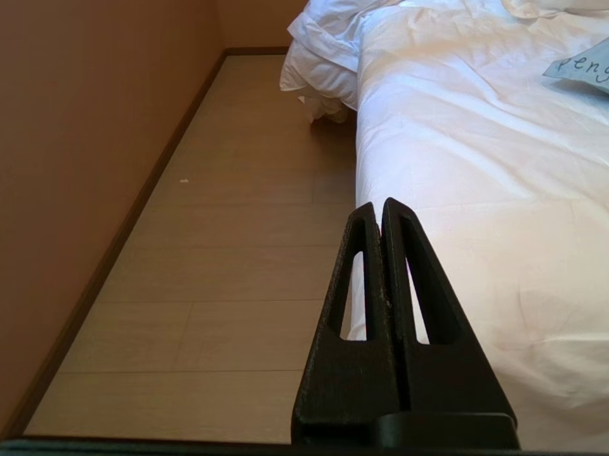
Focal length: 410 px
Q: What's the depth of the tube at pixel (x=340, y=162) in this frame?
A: Tube not found
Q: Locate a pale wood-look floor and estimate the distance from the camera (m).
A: (x=241, y=208), 1.37 metres
